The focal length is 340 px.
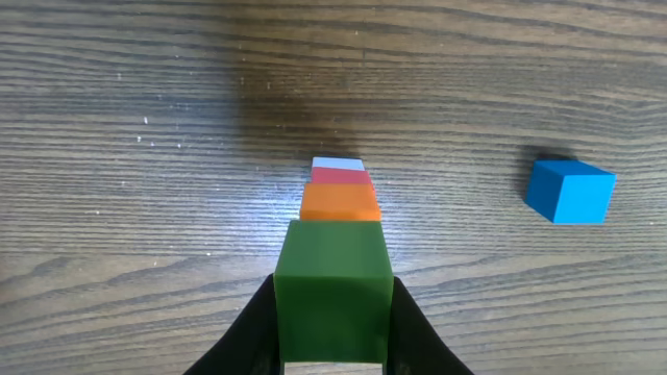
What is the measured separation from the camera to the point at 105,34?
0.161m

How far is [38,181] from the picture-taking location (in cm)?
18.4

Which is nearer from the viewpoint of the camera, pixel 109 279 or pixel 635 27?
pixel 635 27

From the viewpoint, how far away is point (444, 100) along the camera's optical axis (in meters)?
0.174

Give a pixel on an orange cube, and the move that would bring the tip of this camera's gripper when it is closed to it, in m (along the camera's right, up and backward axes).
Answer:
(341, 202), offset (0.003, 0.027, -0.013)

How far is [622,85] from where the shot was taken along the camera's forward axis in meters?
0.174

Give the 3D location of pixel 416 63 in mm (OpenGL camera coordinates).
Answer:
(42, 63, -168)

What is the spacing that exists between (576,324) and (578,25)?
0.185 meters

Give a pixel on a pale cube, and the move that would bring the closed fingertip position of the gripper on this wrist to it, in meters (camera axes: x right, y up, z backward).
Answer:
(337,164), offset (0.002, 0.044, -0.065)

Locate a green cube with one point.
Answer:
(334, 273)

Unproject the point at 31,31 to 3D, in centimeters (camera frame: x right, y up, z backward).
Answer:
(-14.1, 7.5, -16.0)

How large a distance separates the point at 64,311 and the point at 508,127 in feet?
0.932

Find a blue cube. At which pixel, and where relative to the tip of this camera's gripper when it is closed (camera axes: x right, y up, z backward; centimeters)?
[569,191], offset (11.5, 3.0, -6.4)

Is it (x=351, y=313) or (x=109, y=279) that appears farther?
(x=109, y=279)

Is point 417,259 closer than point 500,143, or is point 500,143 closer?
point 500,143

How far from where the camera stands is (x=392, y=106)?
17.5cm

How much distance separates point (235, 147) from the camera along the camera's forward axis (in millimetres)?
180

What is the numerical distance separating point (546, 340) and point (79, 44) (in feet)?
1.060

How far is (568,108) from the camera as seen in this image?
0.177 meters

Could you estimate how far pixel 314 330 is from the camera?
8.3cm

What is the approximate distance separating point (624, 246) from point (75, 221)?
0.324 metres
